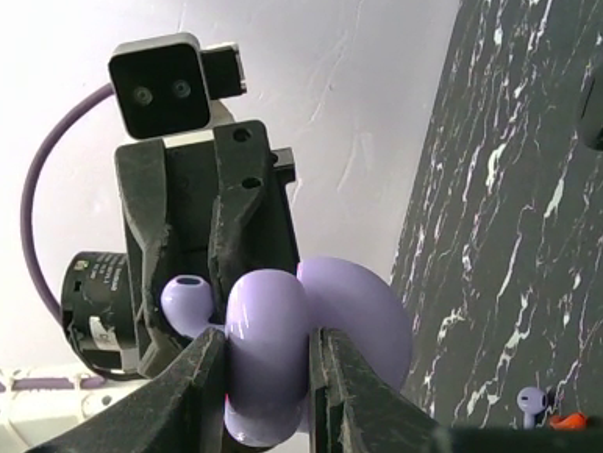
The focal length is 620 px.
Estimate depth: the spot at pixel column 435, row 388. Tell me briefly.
Somewhere near 53.3 cm.

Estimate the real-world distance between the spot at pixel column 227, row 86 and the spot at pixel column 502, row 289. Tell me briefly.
Roughly 25.4 cm in a straight line.

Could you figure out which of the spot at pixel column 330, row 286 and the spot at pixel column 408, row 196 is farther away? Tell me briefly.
It would be the spot at pixel column 408, row 196.

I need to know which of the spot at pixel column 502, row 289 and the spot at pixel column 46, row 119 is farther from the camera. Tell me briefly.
Farther: the spot at pixel column 46, row 119

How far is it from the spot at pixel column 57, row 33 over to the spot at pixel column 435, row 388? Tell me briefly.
I'd say 59.2 cm.

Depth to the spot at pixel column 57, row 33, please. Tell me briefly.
74.6 cm.

